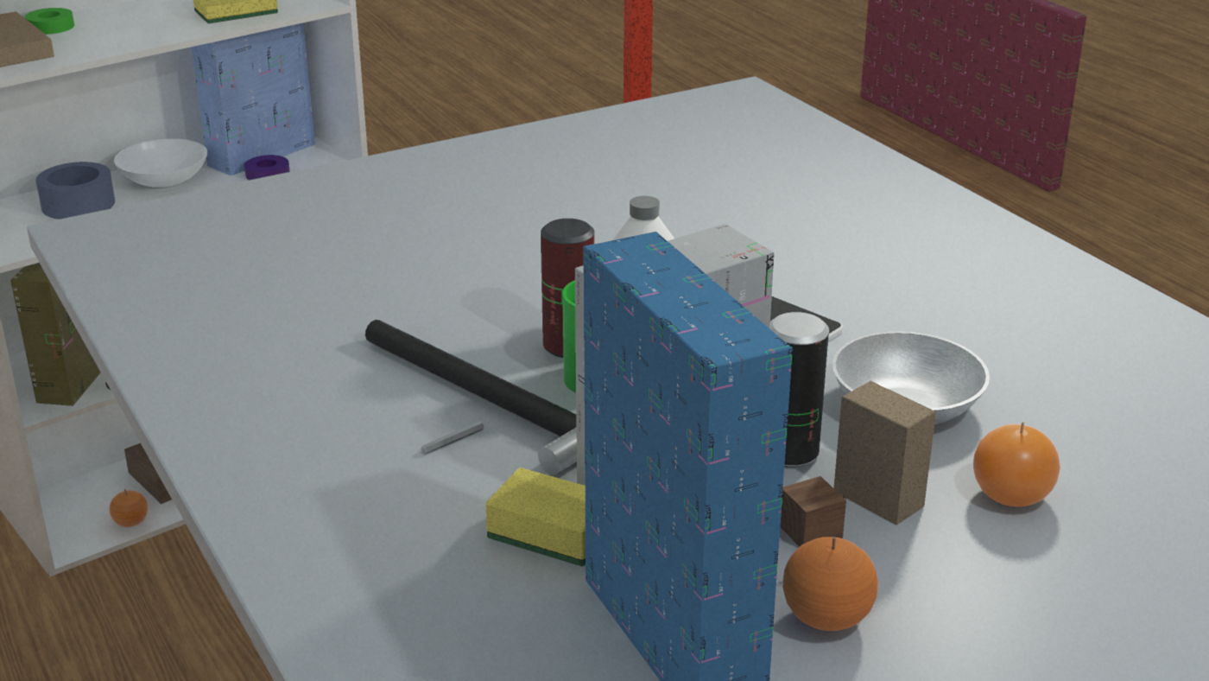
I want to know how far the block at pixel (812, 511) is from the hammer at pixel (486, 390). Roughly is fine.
The segment joining the block at pixel (812, 511) and the hammer at pixel (486, 390) has a length of 0.4 m.
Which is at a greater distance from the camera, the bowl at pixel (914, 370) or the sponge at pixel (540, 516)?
Of the pair the bowl at pixel (914, 370) and the sponge at pixel (540, 516), the one farther out is the bowl.
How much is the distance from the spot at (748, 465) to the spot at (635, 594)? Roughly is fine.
The spot at (748, 465) and the spot at (635, 594) are 0.2 m apart.
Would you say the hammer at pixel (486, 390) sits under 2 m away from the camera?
Yes
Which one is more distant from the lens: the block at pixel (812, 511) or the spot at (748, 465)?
Checking the block at pixel (812, 511) against the spot at (748, 465), the farther from the camera turns out to be the block at pixel (812, 511).
